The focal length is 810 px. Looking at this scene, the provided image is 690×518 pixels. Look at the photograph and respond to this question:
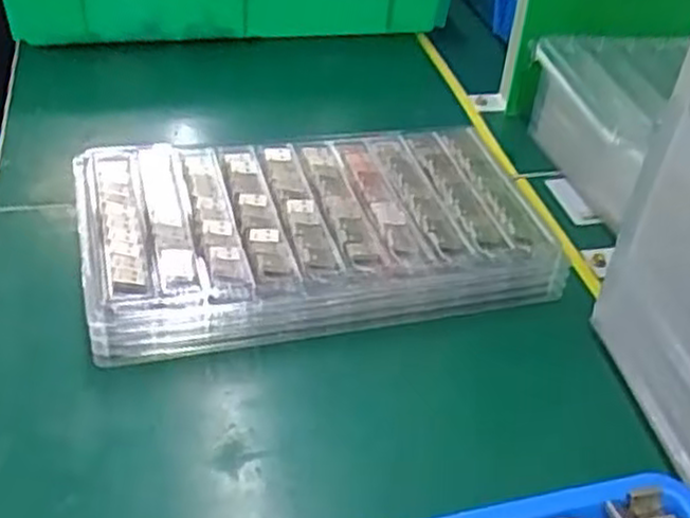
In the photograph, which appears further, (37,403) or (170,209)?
(170,209)

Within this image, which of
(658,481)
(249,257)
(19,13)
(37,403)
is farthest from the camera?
(19,13)

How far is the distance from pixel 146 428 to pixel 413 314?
17.4cm

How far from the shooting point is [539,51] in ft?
2.198

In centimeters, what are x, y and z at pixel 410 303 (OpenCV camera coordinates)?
(4.0, 2.7, 50.1)

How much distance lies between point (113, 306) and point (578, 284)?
0.293 m

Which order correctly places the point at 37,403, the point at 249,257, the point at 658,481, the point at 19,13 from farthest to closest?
the point at 19,13 > the point at 249,257 > the point at 37,403 > the point at 658,481

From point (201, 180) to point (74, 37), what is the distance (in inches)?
12.58

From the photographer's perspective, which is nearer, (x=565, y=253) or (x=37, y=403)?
(x=37, y=403)

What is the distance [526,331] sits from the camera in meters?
0.531

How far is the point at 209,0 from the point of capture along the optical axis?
0.768m

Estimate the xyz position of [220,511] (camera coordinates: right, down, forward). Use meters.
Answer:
(-0.061, 0.124, 0.401)

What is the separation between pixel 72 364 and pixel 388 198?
225mm

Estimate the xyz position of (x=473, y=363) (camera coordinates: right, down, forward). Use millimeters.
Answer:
(81, 66, 508)

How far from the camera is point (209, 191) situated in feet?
1.794

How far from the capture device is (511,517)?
1.235 feet

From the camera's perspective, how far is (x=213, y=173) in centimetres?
55.9

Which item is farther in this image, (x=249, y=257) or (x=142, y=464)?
(x=249, y=257)

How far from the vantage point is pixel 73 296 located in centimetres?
51.5

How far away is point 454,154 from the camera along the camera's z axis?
23.79 inches

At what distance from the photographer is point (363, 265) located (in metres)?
0.502

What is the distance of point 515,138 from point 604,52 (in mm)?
107

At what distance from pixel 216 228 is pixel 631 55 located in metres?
0.389
